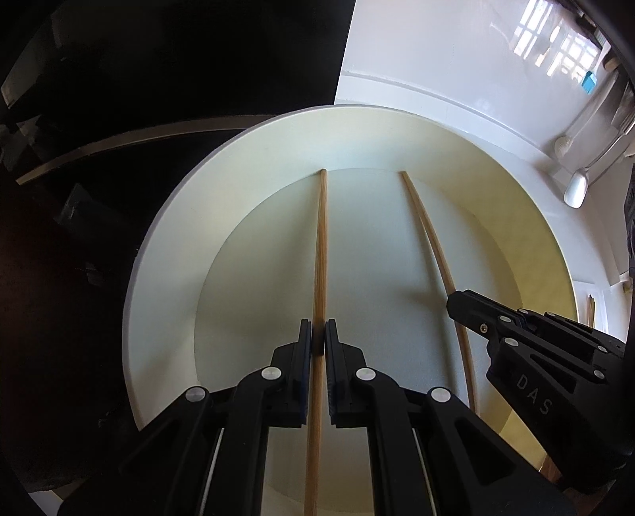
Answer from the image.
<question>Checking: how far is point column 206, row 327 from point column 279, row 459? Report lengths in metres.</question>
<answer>Around 0.089 metres, point to point.</answer>
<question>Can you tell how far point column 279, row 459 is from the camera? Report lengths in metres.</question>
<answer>0.105 metres from the camera.</answer>
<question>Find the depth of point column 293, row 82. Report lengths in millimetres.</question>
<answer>Approximately 187 millimetres.</answer>
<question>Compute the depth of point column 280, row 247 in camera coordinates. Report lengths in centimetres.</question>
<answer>Somewhere near 15.2 centimetres.</answer>
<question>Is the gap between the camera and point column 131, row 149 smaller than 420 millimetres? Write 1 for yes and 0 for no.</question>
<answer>1</answer>
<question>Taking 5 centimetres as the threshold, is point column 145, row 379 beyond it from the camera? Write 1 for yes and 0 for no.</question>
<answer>1</answer>
